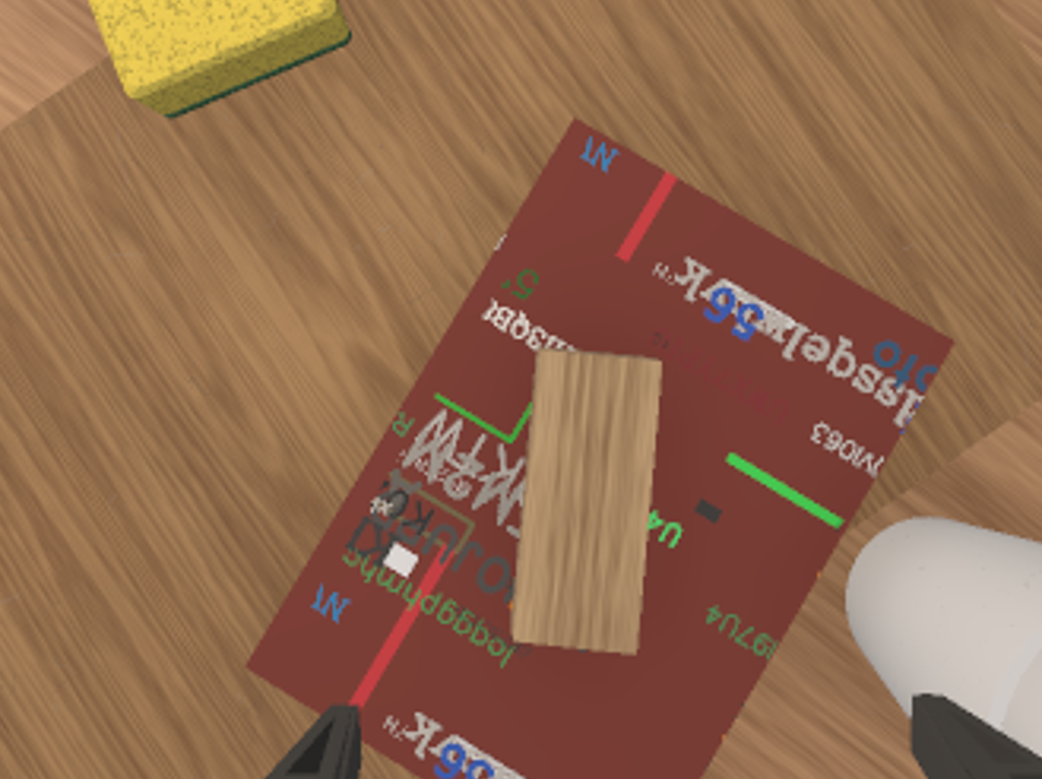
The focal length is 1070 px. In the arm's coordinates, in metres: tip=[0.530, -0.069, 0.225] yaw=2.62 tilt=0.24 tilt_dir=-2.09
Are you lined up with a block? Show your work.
Block: pixel (587, 501)
Going straight down, the gripper lands at: (554, 492)
Gap right in the image ~ 0.009 m
Gap up in the image ~ -0.003 m
Image right, in the arm's axes = (cos(yaw), sin(yaw)) = (cos(2.62), sin(2.62)) = (-0.867, 0.498)
Image up, in the arm's axes = (-sin(yaw), cos(yaw)) = (-0.498, -0.867)
Move = gap right * image right + gap up * image up = 0.009 * (-0.867, 0.498) + (-0.003) * (-0.498, -0.867) = (-0.006, 0.007) m
Goal = tip + move = (0.530, -0.069) + (-0.006, 0.007) = (0.524, -0.062) m
Length of the move = sqrt((-0.006)**2 + 0.007**2) = 0.009 m
Lined up (within 0.02 m)? 0.009 < 0.02, so yes
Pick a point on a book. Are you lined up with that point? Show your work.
Book: pixel (723, 536)
Going straight down, the gripper lands at: (554, 492)
Gap right in the image ~ 0.049 m
Gap up in the image ~ -0.017 m
Image right, in the arm's axes = (cos(yaw), sin(yaw)) = (cos(2.62), sin(2.62)) = (-0.867, 0.498)
Image up, in the arm's axes = (-sin(yaw), cos(yaw)) = (-0.498, -0.867)
Move = gap right * image right + gap up * image up = 0.049 * (-0.867, 0.498) + (-0.017) * (-0.498, -0.867) = (-0.034, 0.039) m
Goal = tip + move = (0.530, -0.069) + (-0.034, 0.039) = (0.496, -0.030) m
Length of the move = sqrt((-0.034)**2 + 0.039**2) = 0.052 m
Lined up (within 0.02 m)? 0.052 >= 0.02, so no
